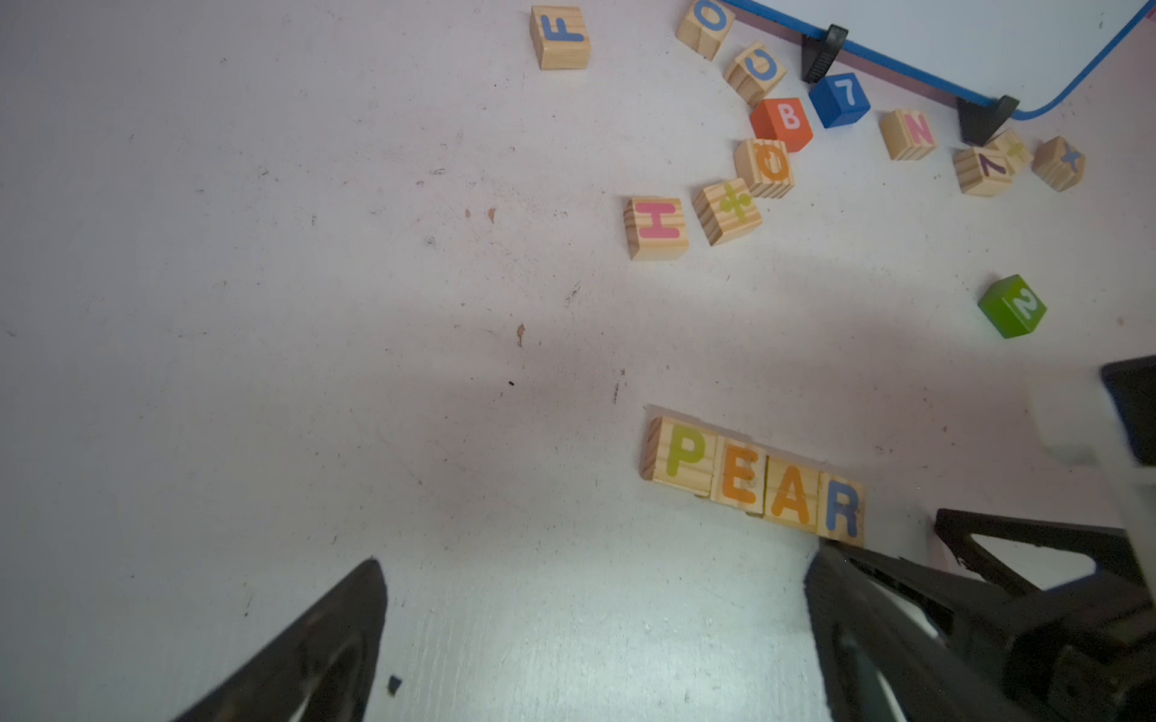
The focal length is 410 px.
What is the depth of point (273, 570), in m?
0.16
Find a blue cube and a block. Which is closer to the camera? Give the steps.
Blue cube: at (840, 103), depth ≈ 27.8 cm
Block: at (560, 36), depth ≈ 23.4 cm
Depths: 23.4 < 27.8
Closer: block
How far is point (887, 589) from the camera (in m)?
0.18
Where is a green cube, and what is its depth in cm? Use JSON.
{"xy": [1013, 307], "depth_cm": 27.1}
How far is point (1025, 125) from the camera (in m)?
0.35
